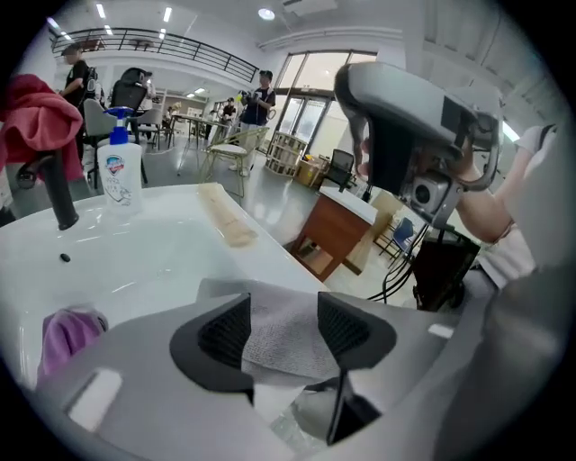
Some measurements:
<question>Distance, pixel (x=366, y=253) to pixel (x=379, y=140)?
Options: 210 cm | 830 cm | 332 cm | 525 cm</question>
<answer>210 cm</answer>
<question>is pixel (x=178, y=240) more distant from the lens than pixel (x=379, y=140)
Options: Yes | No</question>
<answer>Yes</answer>
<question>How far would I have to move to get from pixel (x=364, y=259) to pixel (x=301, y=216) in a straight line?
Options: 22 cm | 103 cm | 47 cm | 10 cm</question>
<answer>103 cm</answer>
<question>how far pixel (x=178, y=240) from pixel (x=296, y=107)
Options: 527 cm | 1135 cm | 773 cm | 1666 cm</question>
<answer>527 cm</answer>
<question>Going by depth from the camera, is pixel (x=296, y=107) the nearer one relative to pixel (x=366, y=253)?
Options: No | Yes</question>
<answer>No</answer>
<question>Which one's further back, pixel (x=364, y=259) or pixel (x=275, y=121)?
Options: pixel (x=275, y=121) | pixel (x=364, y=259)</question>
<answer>pixel (x=275, y=121)</answer>
